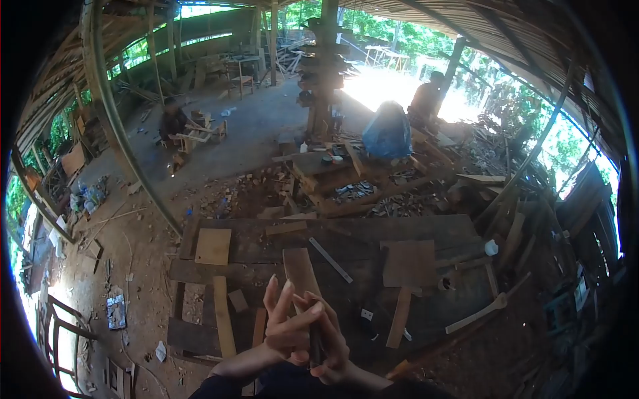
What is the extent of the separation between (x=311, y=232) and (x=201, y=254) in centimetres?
61.6

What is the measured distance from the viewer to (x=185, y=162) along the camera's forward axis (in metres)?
2.346

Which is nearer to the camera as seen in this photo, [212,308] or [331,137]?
[212,308]

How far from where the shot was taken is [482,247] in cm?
117.0

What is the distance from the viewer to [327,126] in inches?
103.85

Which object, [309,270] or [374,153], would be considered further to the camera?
[374,153]

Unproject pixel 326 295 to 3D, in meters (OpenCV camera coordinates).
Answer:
(0.031, 0.424, 0.914)

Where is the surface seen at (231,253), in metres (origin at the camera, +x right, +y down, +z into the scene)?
(-0.461, 0.245, 0.970)

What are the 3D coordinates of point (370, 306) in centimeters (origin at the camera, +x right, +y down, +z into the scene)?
(24.6, 49.1, 90.3)

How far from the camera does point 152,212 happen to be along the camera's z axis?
1.777 m

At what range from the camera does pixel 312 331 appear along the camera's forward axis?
0.232 metres

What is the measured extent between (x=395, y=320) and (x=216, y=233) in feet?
3.459

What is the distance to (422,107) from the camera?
2.005 metres

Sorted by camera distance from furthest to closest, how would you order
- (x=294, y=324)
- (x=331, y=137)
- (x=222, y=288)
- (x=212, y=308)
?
1. (x=331, y=137)
2. (x=222, y=288)
3. (x=212, y=308)
4. (x=294, y=324)

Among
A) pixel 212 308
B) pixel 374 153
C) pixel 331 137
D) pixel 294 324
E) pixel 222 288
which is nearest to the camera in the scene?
pixel 294 324

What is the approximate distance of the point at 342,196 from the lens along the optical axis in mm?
2213

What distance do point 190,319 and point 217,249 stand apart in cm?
90.0

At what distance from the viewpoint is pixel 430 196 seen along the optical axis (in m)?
2.402

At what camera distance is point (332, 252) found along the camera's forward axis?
3.467 ft

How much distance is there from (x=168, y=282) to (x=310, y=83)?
2.823 meters

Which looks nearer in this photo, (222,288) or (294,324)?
(294,324)

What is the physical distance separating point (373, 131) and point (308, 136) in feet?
5.665

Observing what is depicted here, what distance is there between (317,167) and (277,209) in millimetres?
863
